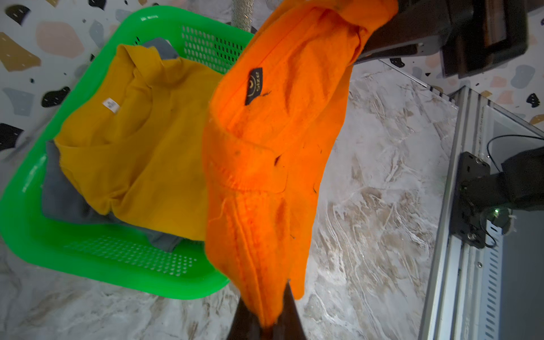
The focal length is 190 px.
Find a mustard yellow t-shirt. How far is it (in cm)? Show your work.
Position in the image: (131, 158)
Edge pixels: (126, 221), (144, 47)
Size in the image = √((144 − 126)² + (221 − 47)²) = 175 px
Actual size ≈ 22.3 cm
Depth = focal length × actual size ÷ size in the image = 190 × 22.3 ÷ 175 = 24.2 cm
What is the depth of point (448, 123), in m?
0.477
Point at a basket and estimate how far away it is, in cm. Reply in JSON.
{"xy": [110, 254], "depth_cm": 22.0}
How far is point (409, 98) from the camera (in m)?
0.480
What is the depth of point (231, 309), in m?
0.281
